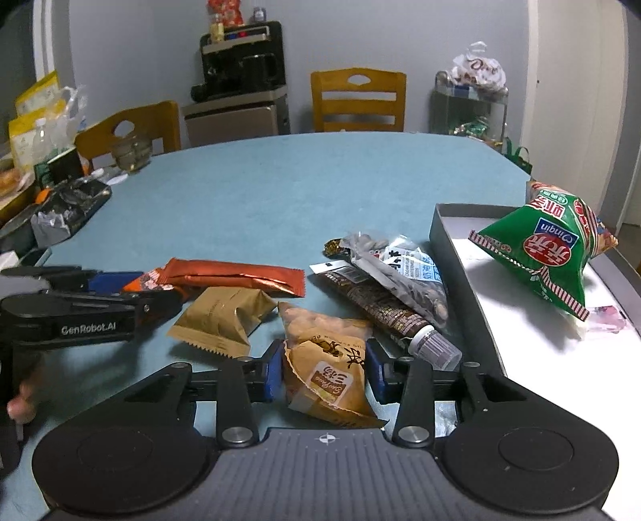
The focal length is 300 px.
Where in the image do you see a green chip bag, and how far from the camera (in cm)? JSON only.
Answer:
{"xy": [549, 257], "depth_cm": 18.1}

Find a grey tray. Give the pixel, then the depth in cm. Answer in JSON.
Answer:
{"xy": [445, 241], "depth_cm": 22.3}

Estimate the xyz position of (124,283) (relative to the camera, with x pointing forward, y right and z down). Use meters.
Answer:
(0.214, -0.175, 0.007)

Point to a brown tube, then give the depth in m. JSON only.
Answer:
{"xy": [385, 311], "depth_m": 0.188}

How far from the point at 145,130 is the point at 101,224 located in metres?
0.456

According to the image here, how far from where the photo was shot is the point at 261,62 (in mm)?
1077

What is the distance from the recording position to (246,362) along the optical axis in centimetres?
10.1

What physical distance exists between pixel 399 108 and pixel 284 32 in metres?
0.691

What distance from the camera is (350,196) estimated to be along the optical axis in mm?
363

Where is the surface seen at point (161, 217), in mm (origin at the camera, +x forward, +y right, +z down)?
(359, -228, -79)

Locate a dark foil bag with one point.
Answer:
(68, 213)

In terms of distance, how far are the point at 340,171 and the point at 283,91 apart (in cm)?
106.6

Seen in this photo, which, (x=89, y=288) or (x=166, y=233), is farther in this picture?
(x=166, y=233)

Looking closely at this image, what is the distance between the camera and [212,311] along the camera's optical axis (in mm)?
178

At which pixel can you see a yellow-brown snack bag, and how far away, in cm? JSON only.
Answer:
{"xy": [329, 361], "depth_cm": 12.2}

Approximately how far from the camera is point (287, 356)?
0.413 ft

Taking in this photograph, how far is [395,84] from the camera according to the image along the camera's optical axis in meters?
1.126

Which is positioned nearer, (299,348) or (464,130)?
(299,348)

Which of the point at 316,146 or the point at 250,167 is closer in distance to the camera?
the point at 250,167

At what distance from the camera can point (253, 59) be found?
41.80 inches

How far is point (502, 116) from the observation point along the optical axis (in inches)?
46.30

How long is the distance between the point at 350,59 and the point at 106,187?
1.276 metres
